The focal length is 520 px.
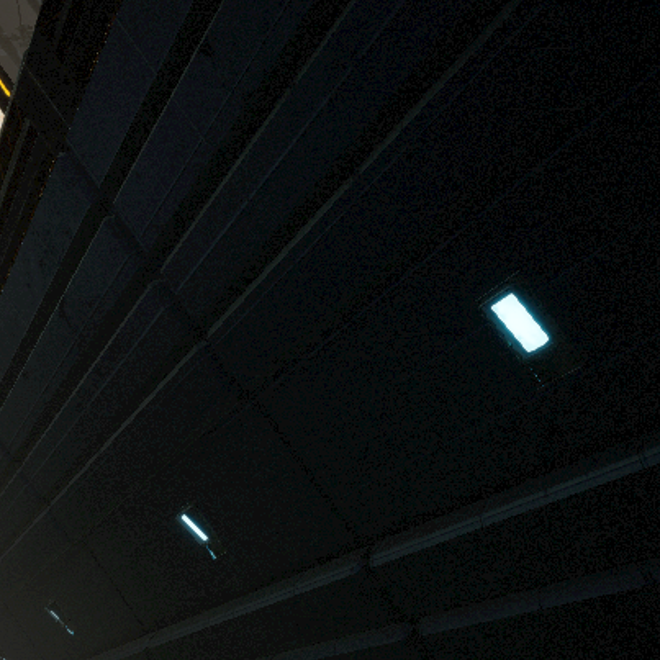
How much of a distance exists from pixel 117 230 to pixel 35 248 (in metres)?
1.69

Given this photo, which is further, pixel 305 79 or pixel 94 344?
pixel 94 344

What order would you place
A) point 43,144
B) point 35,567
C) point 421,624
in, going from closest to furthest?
point 421,624 < point 43,144 < point 35,567

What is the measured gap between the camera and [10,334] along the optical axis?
8.17m

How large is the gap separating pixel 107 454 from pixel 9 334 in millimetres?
2495

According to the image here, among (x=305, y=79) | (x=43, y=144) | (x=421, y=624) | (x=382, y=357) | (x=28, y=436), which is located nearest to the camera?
(x=305, y=79)

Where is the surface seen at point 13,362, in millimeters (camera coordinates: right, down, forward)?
(-5168, 559, 8428)

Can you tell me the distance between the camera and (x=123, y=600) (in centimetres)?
936

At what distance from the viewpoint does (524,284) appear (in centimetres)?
428

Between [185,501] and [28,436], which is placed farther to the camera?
[28,436]

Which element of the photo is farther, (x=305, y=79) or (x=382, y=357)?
(x=382, y=357)

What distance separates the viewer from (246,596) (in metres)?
7.56

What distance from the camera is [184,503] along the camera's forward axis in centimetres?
746

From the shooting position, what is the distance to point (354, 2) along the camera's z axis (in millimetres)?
4232

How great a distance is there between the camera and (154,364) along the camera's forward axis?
6572mm

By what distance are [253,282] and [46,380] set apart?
15.0ft

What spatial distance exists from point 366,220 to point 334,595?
4406mm

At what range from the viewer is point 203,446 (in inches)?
270

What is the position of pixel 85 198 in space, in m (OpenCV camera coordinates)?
(-2.89, -1.51, 6.36)

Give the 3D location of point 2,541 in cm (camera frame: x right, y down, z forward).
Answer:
(-730, 470, 1098)

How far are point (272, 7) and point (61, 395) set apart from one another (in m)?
6.27

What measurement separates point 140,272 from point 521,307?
14.2ft

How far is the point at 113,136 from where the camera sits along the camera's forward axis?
5855 millimetres
